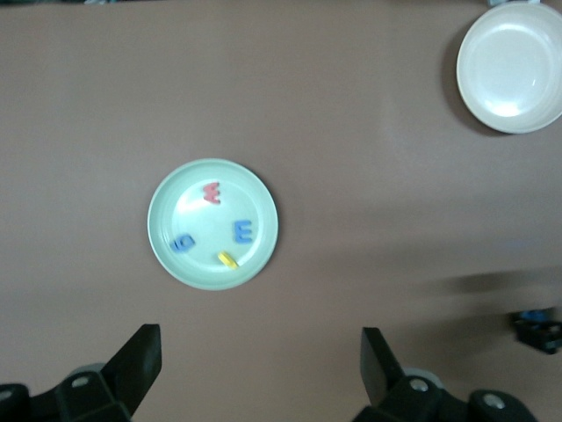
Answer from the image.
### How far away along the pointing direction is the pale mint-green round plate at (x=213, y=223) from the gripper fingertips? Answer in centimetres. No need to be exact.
38

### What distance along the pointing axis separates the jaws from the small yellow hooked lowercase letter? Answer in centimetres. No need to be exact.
37

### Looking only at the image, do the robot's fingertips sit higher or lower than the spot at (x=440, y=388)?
higher

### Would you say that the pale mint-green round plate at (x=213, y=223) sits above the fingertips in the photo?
yes

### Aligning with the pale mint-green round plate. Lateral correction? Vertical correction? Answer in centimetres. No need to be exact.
10 to the left, then 1 up

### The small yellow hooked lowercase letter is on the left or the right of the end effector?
left

